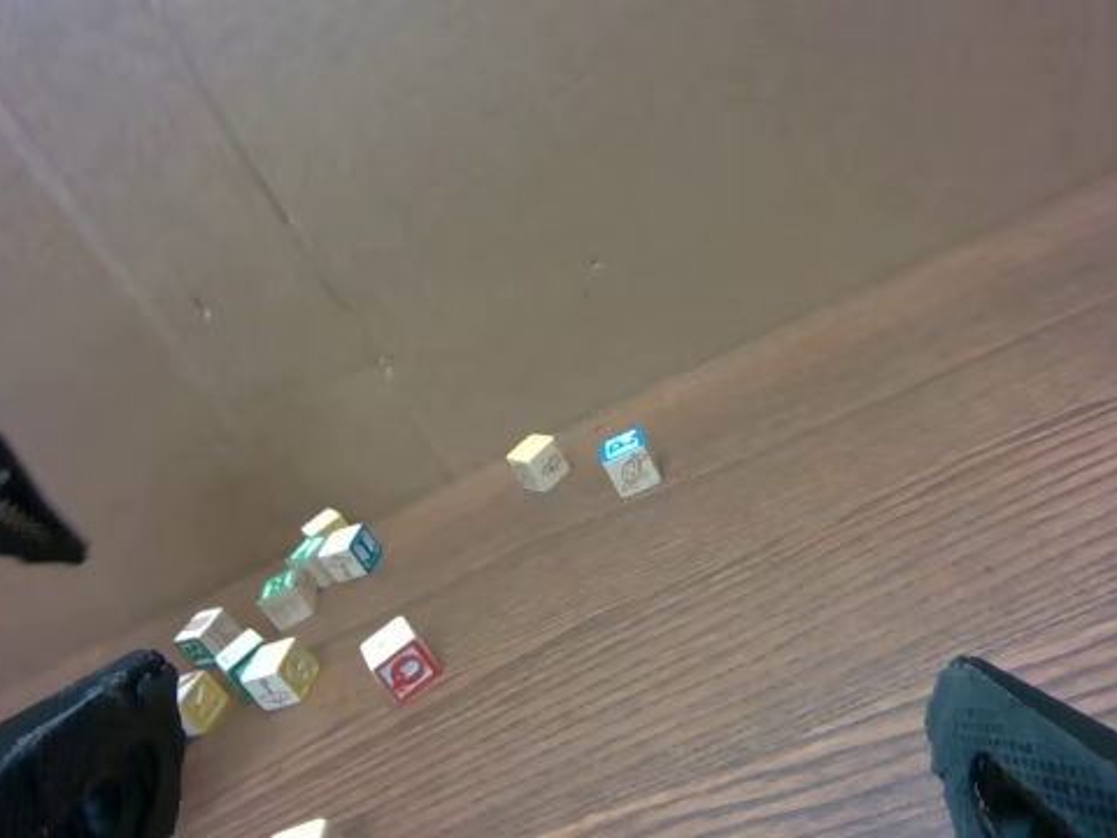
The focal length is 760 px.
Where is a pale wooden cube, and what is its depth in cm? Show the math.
Pixel: (629, 464)
Edges: (618, 437), (641, 492)
Size in pixels = sqrt((641 - 618)**2 + (492 - 437)**2) = 60 px
Real size ~ 4.0 cm
Depth = focal length * real size / size in pixels = 760 * 4.0 / 60 = 50.7 cm
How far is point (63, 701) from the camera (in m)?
0.075
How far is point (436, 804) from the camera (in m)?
0.349
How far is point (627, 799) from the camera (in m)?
0.304
